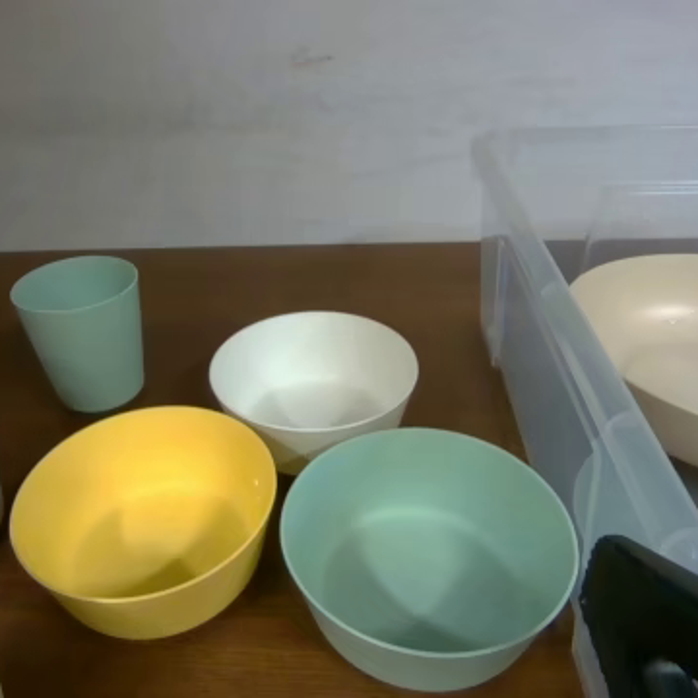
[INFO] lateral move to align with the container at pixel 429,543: 6.7 cm right
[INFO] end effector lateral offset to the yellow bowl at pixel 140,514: 7.4 cm left
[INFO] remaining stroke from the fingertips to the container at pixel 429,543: 16.2 cm
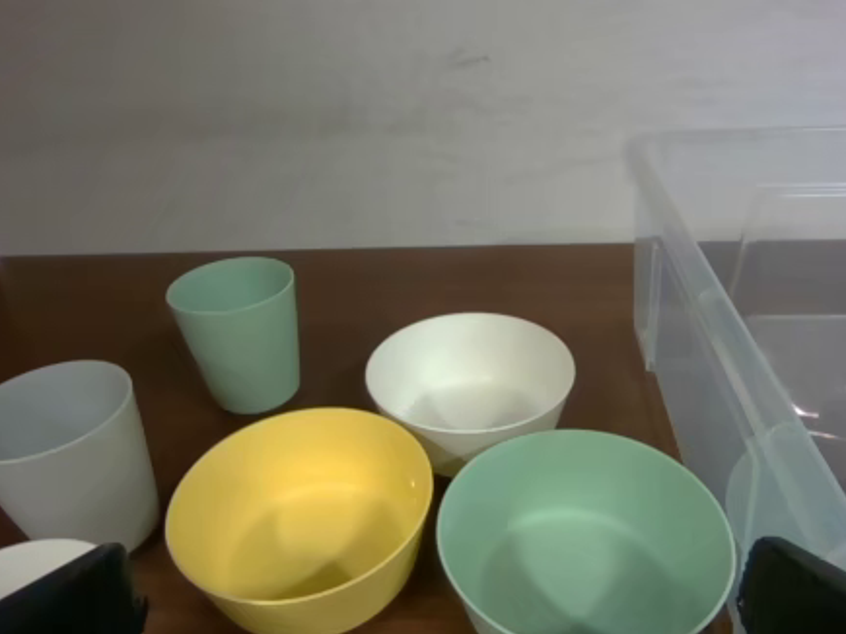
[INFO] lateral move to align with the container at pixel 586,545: 6.7 cm right
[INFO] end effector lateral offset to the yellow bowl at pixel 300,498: 7.3 cm left
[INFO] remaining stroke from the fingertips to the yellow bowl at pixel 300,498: 17.9 cm
